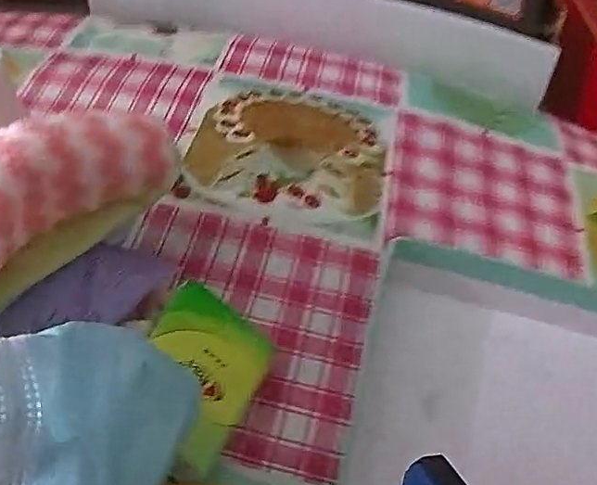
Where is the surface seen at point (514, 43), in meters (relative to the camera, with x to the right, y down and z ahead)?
(0.177, -0.158, 0.415)

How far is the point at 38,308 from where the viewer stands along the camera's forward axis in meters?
0.21

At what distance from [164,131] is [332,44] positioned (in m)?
0.27

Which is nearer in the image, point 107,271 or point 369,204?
point 107,271

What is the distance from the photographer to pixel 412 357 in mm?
248

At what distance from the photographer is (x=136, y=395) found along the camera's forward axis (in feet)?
0.48

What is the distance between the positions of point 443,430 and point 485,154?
0.635 feet

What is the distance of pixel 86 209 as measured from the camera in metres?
0.21

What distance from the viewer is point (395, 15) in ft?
1.39

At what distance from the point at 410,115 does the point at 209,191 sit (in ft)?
0.48

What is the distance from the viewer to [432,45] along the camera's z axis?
43.1cm

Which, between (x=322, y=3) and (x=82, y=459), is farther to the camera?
(x=322, y=3)

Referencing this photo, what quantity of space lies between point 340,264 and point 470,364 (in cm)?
8.0

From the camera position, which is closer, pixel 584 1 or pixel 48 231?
pixel 48 231

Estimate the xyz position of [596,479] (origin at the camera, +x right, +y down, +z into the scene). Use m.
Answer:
(0.142, 0.101, 0.219)

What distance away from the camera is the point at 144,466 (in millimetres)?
149

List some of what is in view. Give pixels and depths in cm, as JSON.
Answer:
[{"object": "pink-and-white fluffy cloth", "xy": [30, 197], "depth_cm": 18.2}, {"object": "blue face mask", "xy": [67, 438], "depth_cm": 13.5}, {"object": "white board", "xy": [315, 21], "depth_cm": 43.7}, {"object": "purple cloth", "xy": [95, 280], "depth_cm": 21.6}, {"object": "white tray", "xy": [584, 476], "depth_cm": 21.9}]

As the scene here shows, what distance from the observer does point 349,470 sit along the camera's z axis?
209mm
